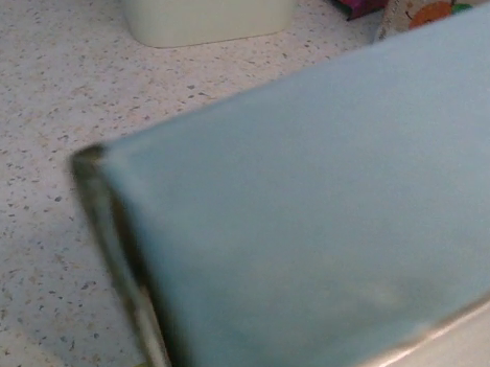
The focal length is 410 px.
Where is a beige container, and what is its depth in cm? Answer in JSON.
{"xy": [207, 6], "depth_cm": 25.7}
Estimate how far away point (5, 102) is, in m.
0.242
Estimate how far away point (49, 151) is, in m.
0.218
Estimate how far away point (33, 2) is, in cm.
31.3
